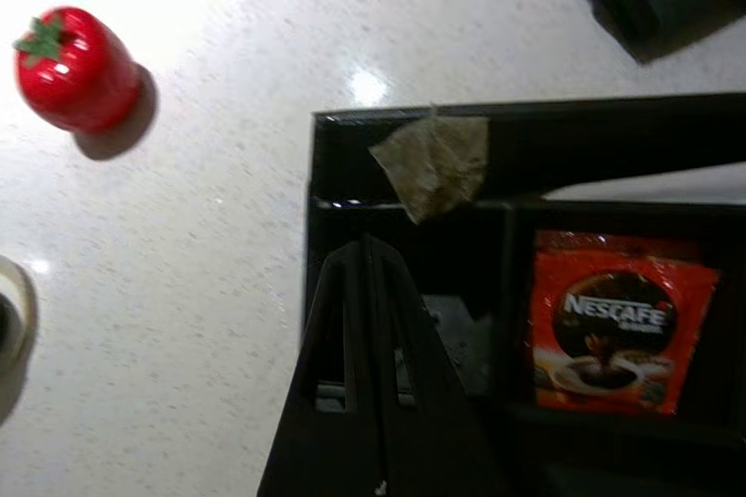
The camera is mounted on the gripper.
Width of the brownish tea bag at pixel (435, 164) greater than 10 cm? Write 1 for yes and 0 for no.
0
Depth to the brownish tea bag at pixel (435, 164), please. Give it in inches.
7.2 in.
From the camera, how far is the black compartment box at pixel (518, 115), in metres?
0.183 m.
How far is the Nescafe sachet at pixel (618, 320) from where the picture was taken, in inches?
7.8 in.
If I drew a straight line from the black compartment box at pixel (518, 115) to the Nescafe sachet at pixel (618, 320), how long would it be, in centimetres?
9.3 cm.
